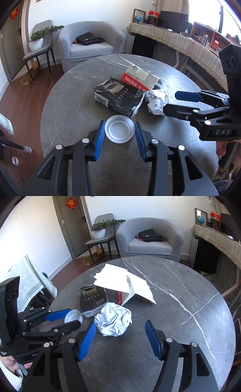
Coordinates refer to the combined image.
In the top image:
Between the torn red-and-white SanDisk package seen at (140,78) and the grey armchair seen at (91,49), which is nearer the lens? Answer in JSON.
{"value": "torn red-and-white SanDisk package"}
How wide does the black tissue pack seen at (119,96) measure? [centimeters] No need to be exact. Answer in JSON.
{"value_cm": 8}
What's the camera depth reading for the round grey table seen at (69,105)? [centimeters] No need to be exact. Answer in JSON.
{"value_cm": 14}
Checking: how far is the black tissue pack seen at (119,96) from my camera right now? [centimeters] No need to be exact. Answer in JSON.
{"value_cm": 14}
